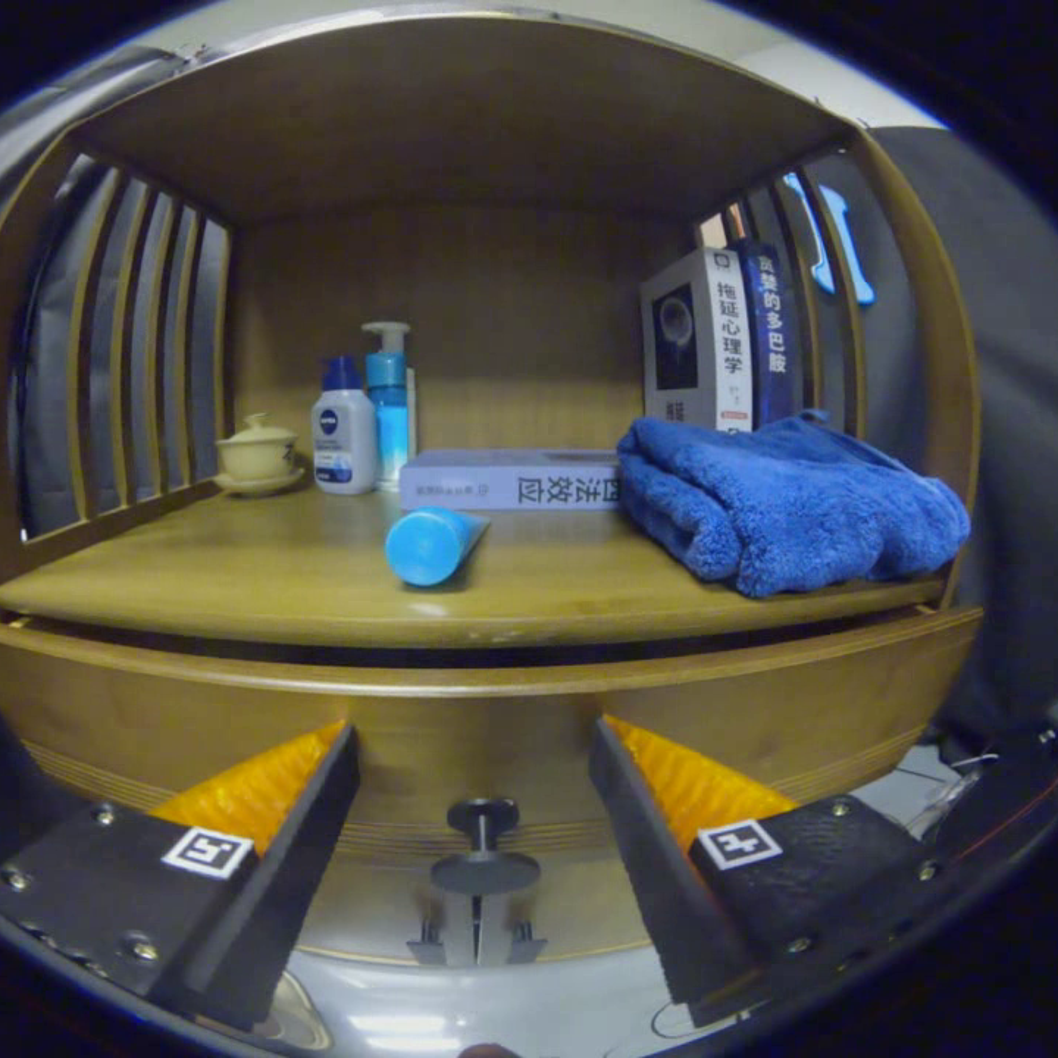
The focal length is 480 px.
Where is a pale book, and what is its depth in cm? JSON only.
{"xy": [507, 479], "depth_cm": 33.4}
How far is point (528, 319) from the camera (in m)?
0.447
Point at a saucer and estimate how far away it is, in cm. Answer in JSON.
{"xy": [260, 488], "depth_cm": 39.7}
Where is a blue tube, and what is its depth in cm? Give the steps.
Pixel: (432, 544)
Opposite edges: (385, 537), (469, 558)
Size in the image = √((469 - 385)² + (558 - 537)²) = 87 px
Real size ≈ 3.5 cm
Distance = focal length × real size / size in the image = 480 × 3.5 / 87 = 19.3 cm
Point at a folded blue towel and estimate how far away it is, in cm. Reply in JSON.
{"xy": [786, 503], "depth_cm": 16.3}
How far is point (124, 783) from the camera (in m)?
0.143
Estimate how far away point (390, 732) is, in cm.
13.8
